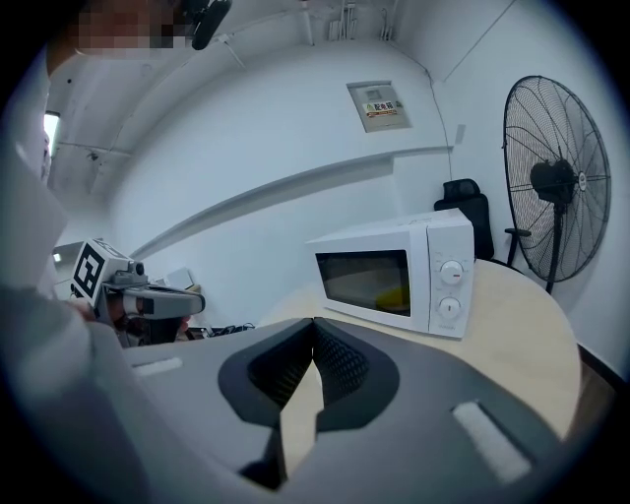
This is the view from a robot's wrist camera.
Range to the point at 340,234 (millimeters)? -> 465
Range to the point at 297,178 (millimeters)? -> 1269
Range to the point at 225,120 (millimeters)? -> 1075
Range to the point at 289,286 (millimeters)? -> 1475
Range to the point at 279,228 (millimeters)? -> 1385
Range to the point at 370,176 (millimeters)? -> 1217
